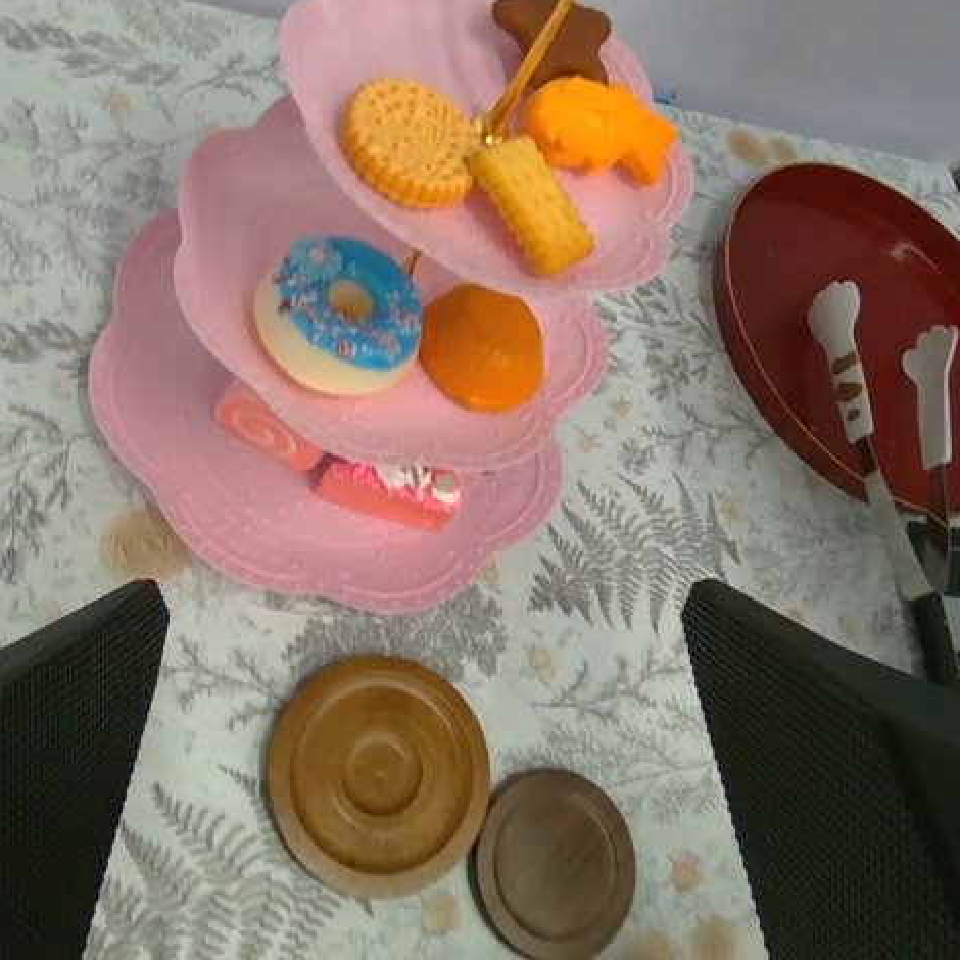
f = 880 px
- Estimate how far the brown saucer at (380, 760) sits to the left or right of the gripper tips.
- Left 2.7 centimeters.
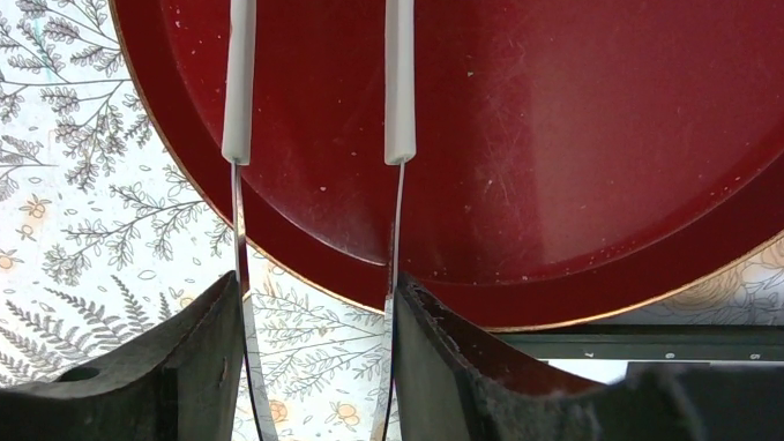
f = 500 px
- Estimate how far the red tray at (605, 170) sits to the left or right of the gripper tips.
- Right 12.5 centimeters.
